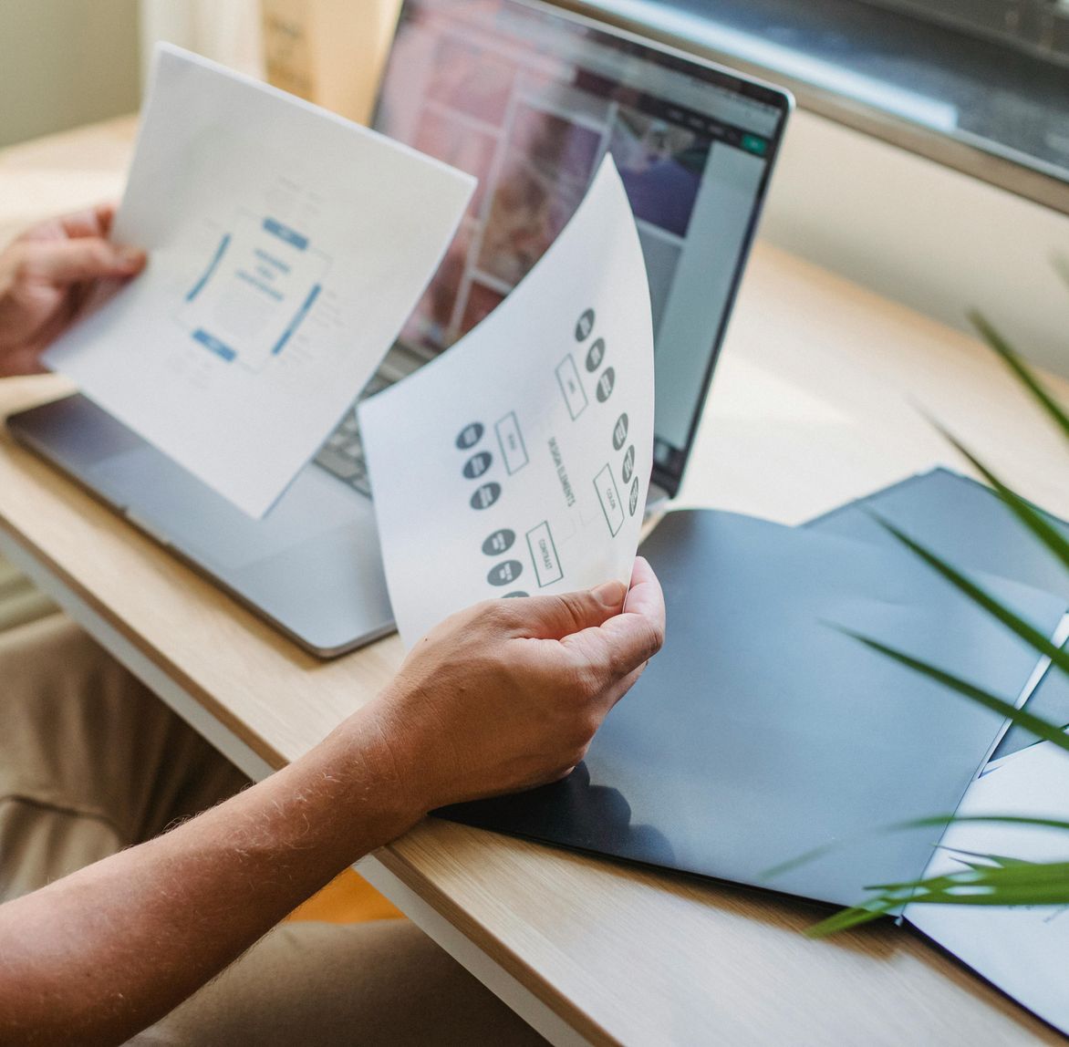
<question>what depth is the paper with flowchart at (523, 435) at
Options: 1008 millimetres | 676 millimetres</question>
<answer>1008 millimetres</answer>
